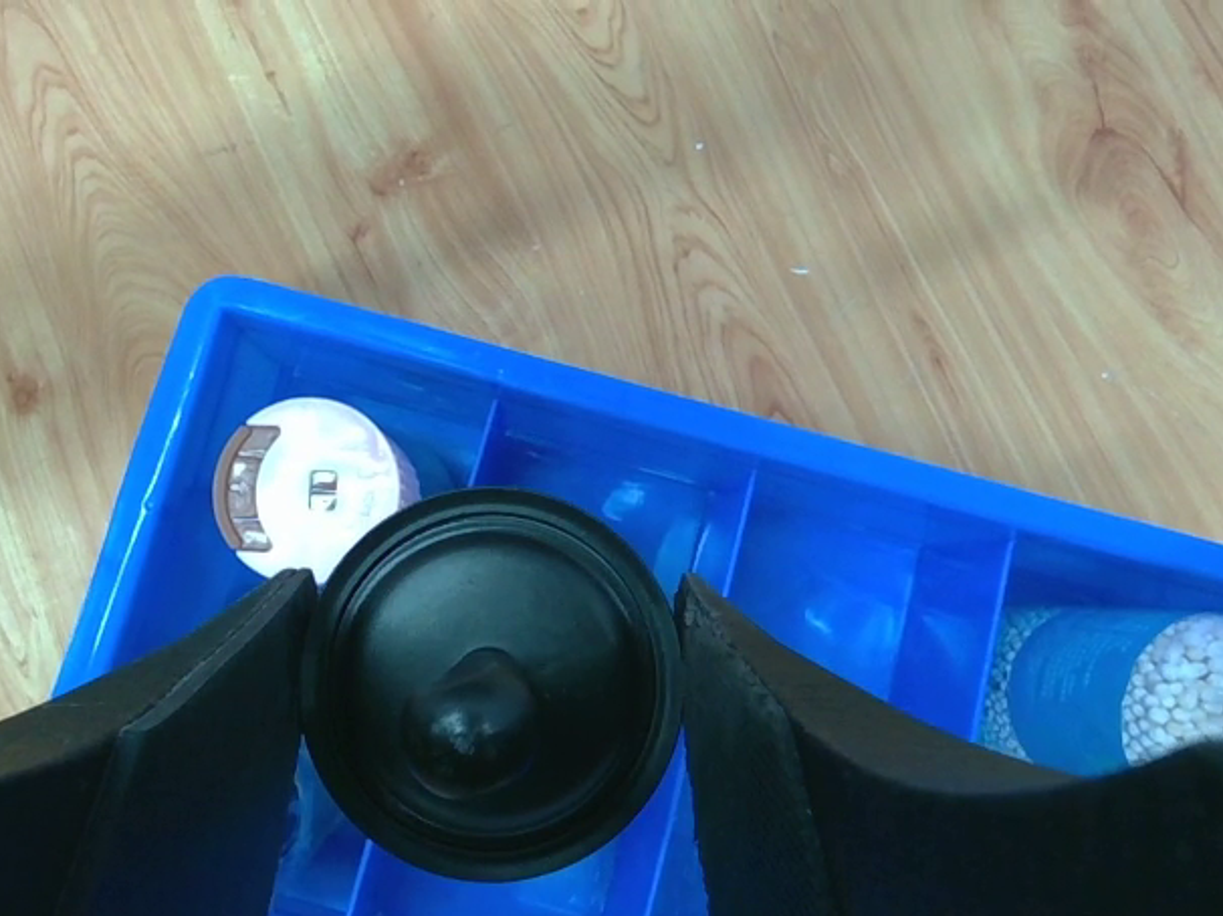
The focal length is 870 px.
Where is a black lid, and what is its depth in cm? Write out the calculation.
Position in the image: (493, 654)
Endpoints: (490, 489), (490, 878)
Size in pixels = 878 − 489 = 389 px
Real size ≈ 6.0 cm
Distance = focal length × real size ÷ size in pixels = 870 × 6.0 ÷ 389 = 13.4 cm
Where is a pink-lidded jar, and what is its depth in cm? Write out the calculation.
Position in the image: (315, 479)
Endpoints: (233, 548), (371, 424)
Size in pixels = √((371 − 233)² + (548 − 424)²) = 186 px
Real size ≈ 4.5 cm
Distance = focal length × real size ÷ size in pixels = 870 × 4.5 ÷ 186 = 21.0 cm
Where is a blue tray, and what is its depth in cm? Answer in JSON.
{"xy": [862, 545], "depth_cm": 32.0}
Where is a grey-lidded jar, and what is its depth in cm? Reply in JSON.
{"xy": [1119, 684], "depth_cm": 22.8}
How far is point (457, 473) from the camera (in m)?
0.32
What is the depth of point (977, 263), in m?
0.34
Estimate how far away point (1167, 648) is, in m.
0.22
